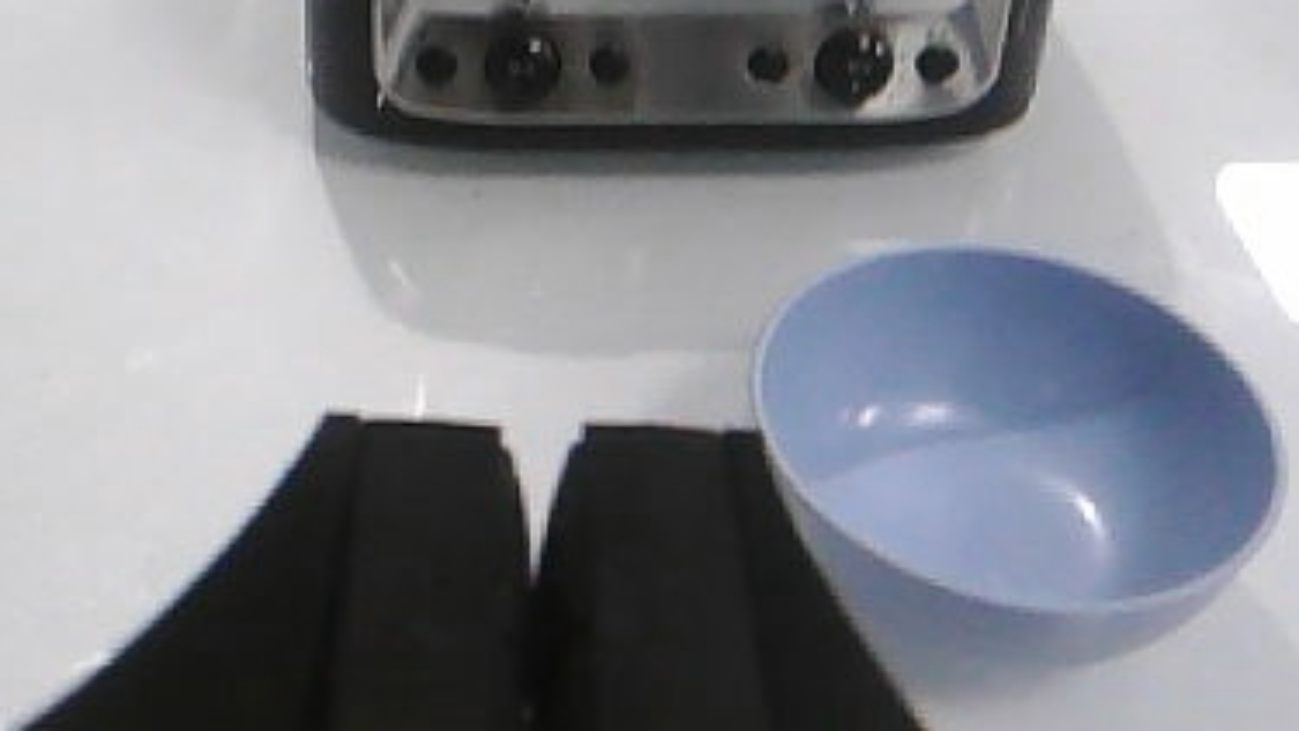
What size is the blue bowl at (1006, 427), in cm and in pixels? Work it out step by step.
True size ≈ 13.2 cm
Opposite edges: (758, 375), (1269, 526)
Size in pixels = sqrt((1269 - 758)^2 + (526 - 375)^2) = 533 px
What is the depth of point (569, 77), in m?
0.59
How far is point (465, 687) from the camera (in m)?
0.09
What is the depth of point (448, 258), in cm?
57.8
